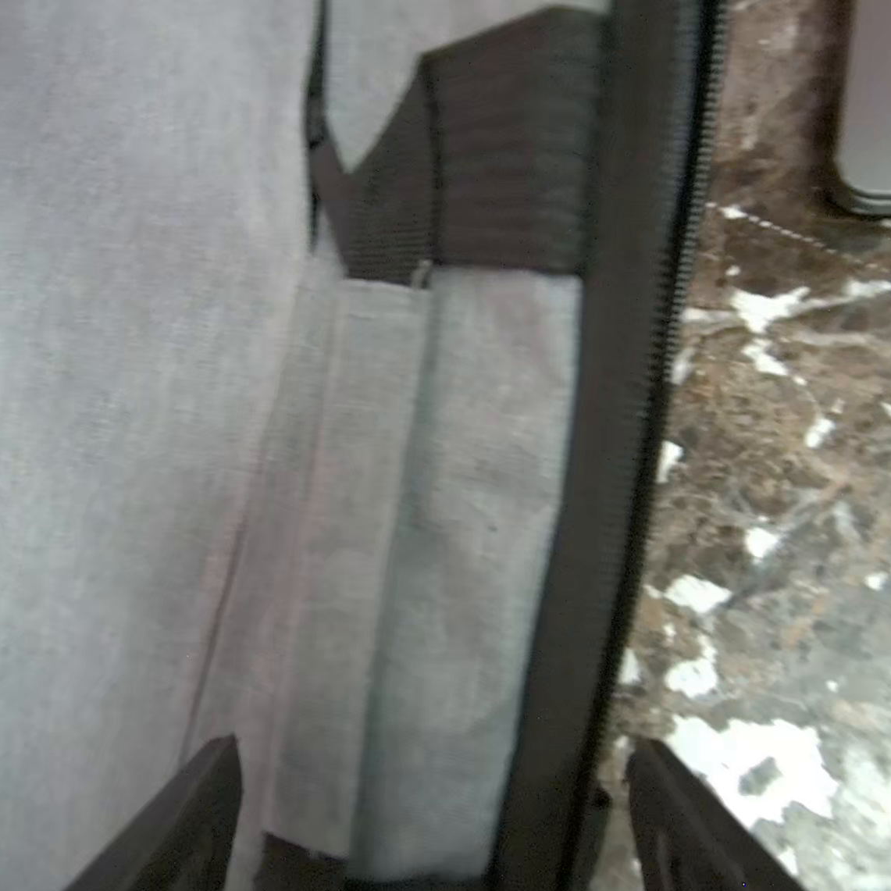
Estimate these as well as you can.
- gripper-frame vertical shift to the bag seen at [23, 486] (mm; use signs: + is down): -18
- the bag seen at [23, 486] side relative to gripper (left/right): left
